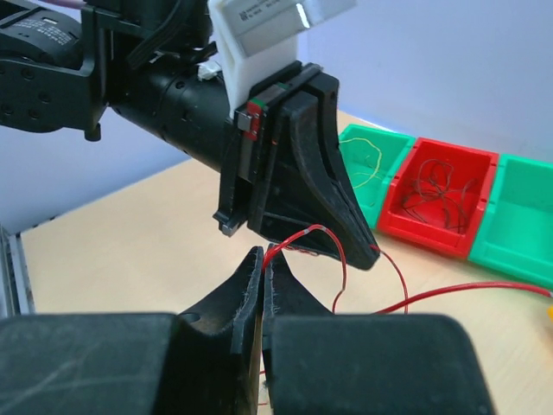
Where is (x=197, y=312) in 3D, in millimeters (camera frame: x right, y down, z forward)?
(-19, 24, 78)

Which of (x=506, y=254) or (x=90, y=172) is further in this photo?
(x=90, y=172)

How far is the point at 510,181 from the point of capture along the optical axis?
50.5 centimetres

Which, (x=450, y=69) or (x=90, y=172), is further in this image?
(x=90, y=172)

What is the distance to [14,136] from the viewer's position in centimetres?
57.3

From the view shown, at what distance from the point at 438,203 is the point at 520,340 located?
22.9cm

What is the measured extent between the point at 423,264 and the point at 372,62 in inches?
17.89

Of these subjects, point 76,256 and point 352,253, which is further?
point 76,256

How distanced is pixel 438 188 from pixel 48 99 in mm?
532

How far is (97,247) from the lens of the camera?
0.549 metres

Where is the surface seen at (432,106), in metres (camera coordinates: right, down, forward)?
(0.292, -0.195, 0.641)

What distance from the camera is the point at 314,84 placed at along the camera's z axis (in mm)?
191

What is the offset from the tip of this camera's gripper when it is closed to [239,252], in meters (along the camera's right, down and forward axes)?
(-0.052, 0.044, 0.362)

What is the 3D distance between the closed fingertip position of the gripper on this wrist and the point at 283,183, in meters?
0.073

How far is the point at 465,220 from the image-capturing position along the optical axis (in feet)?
1.643

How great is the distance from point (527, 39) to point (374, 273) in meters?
0.392

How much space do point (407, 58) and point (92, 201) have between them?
2.253 ft

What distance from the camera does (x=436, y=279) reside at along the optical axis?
43.9cm

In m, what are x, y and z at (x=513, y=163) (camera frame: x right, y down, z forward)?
(0.340, -0.067, 0.488)

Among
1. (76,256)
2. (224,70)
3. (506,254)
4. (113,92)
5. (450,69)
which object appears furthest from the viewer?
(450,69)

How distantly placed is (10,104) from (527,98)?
0.621m

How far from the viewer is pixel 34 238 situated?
0.582 meters

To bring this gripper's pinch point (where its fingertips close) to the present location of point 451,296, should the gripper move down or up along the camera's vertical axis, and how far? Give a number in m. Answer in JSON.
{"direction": "down", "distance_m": 0.087}

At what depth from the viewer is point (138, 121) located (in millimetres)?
232

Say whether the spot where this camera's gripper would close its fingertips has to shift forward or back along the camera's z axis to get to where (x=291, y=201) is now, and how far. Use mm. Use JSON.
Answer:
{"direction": "forward", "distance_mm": 70}

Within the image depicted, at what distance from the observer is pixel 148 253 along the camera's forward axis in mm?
527

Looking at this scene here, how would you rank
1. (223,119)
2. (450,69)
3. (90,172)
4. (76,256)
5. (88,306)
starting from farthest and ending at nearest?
(90,172) → (450,69) → (76,256) → (88,306) → (223,119)
